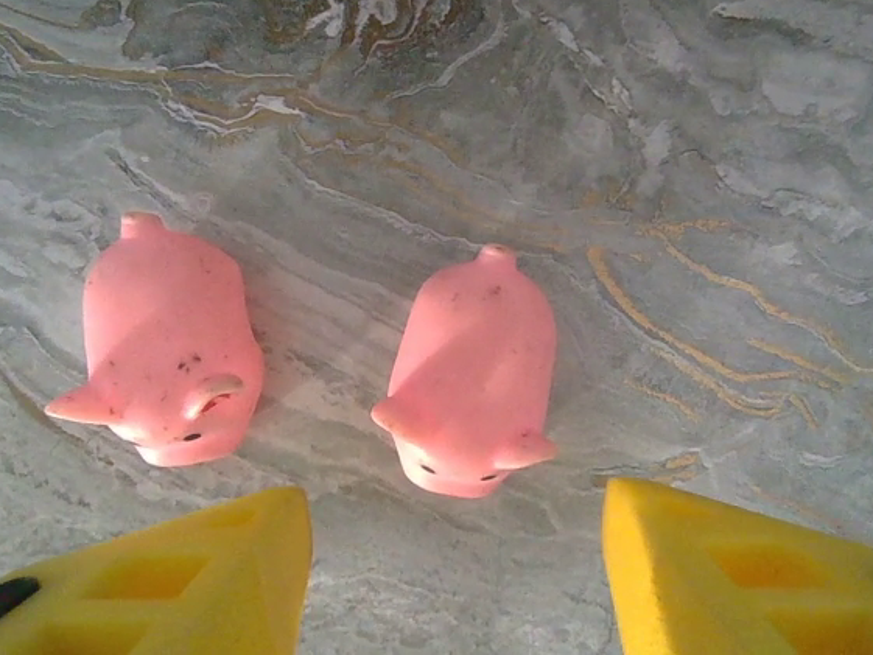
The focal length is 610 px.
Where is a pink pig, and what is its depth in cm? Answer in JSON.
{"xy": [173, 352], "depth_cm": 11.0}
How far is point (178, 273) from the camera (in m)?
0.112
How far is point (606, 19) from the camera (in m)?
0.134
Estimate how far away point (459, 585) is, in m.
0.131
